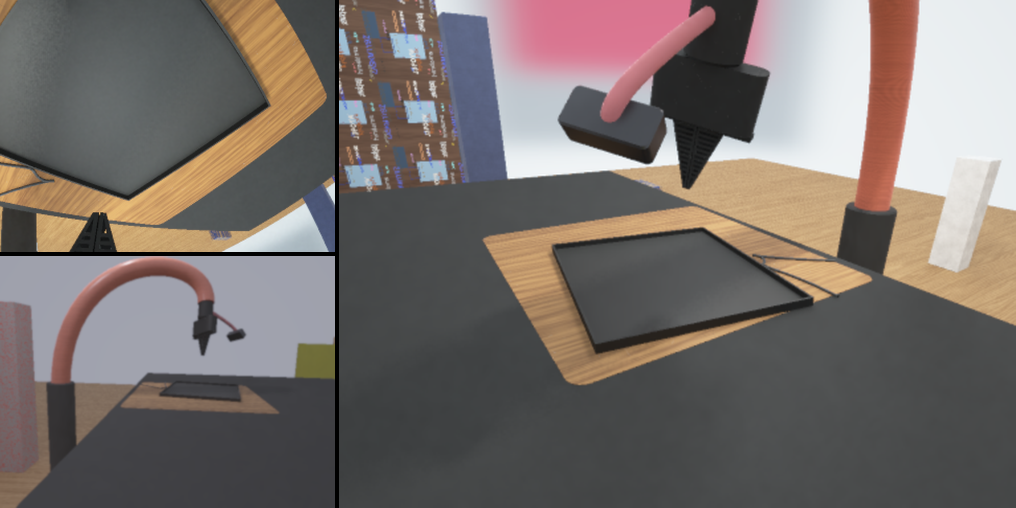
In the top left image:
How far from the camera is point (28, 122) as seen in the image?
21.4 centimetres

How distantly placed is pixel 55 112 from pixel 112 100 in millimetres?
54

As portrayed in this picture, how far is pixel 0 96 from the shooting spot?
0.183m

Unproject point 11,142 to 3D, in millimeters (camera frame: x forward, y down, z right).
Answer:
(223, 15, -158)

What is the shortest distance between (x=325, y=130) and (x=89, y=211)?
17.42 inches

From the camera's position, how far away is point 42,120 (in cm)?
21.8

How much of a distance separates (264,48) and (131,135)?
0.166 meters

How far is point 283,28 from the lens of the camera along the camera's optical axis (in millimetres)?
223

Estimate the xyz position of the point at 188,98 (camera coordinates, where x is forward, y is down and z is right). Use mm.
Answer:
(253, -28, 21)

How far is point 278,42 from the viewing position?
0.767 ft

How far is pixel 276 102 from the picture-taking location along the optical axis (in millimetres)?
304

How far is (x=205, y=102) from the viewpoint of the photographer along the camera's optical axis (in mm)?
265

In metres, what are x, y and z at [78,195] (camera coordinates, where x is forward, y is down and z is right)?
(0.330, 0.097, -0.125)

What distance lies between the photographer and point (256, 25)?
0.213 meters

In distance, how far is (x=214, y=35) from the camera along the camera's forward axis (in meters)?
0.208
